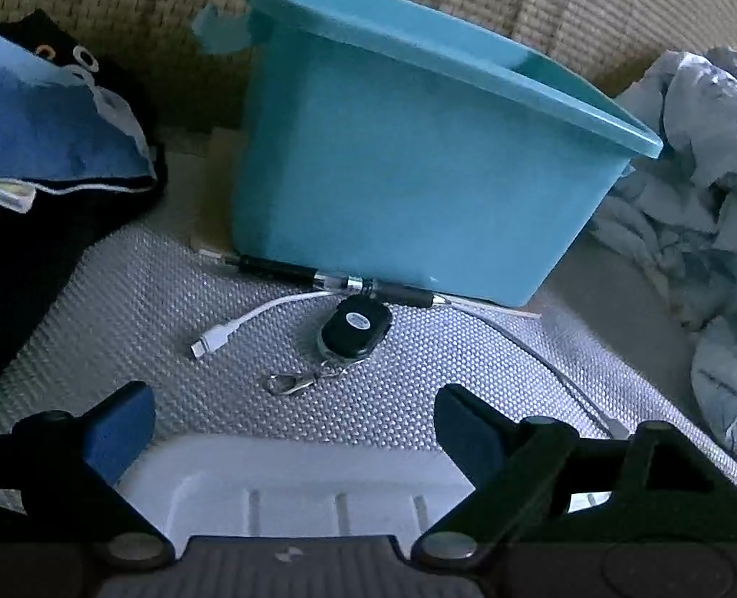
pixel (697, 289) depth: 17 in.
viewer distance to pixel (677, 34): 21 in.
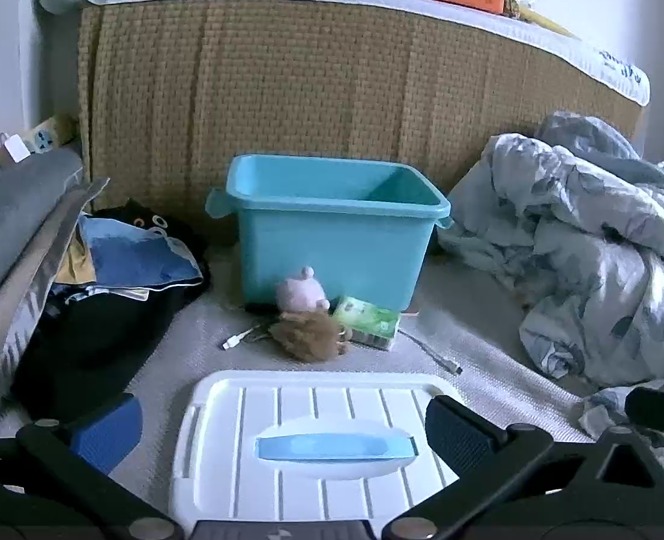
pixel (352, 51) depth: 26 in.
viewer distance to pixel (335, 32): 25 in.
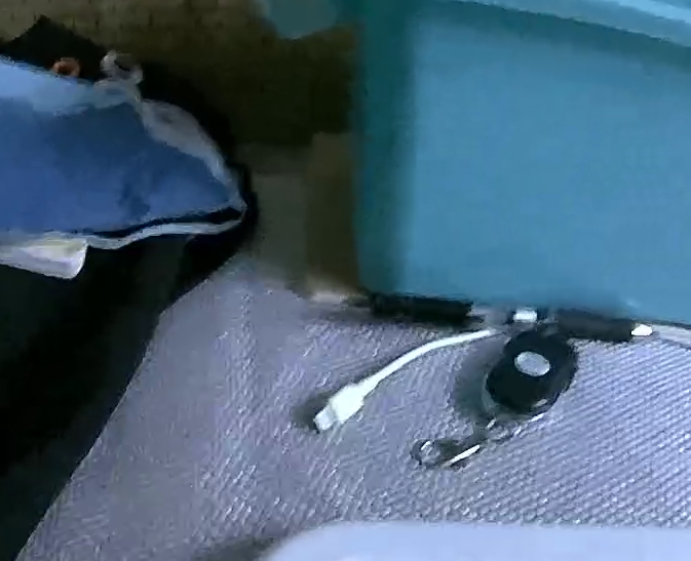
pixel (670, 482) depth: 10 in.
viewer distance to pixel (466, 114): 11 in.
